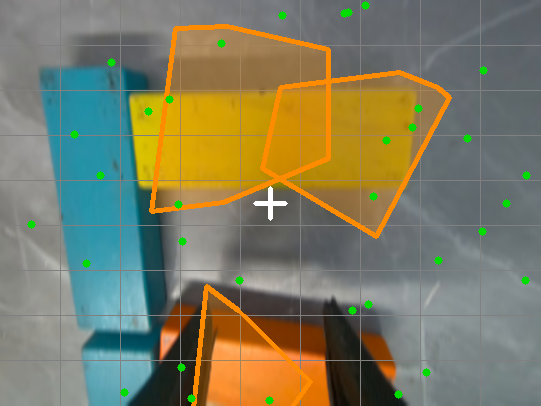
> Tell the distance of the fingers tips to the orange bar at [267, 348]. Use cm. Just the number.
1.3
